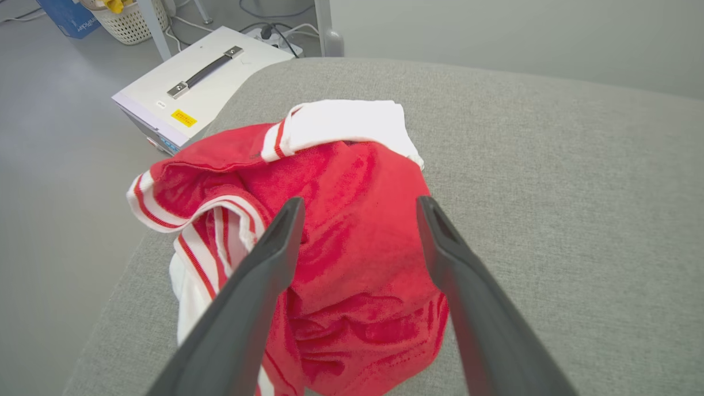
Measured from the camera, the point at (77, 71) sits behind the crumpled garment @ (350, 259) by 0.709 m.
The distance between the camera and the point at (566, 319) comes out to 0.165 m.
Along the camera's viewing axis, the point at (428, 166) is 0.220 m out.
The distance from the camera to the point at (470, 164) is 0.219 m.
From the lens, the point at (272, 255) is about 0.082 m away.
